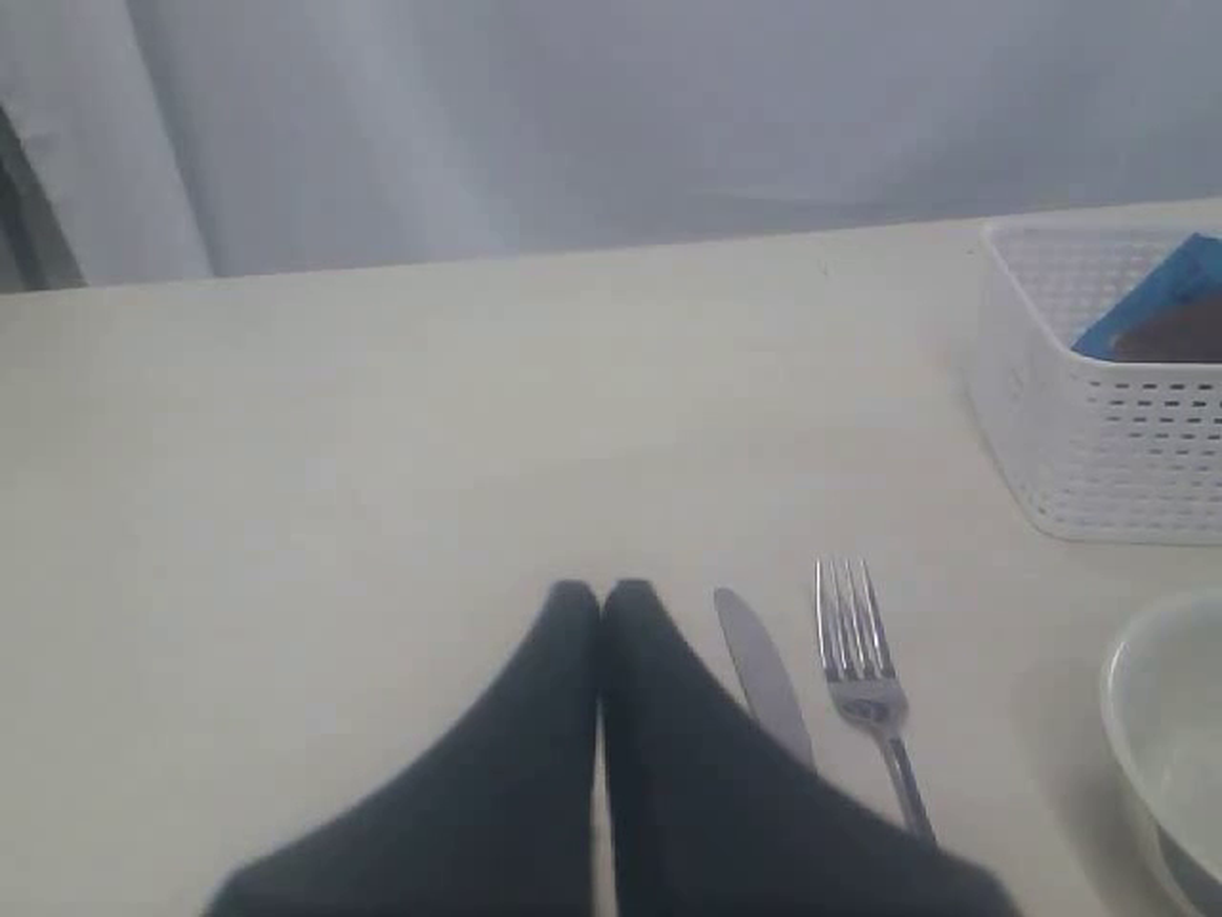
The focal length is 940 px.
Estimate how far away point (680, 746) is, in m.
0.07
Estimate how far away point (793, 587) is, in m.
0.39
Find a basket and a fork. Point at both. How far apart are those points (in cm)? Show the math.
Basket: pixel (1104, 447), depth ~ 37.0 cm
Fork: pixel (867, 696), depth ~ 33.8 cm
Difference in the image plane ~ 13.4 cm
Depth difference = 37.0 - 33.8 = 3.2 cm
Total distance = sqrt(difference in the image plane**2 + depth difference**2) = sqrt(13.4**2 + 3.2**2) = 13.8 cm
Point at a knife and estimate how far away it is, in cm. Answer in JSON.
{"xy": [766, 682], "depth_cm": 34.4}
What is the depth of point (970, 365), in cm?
53.1
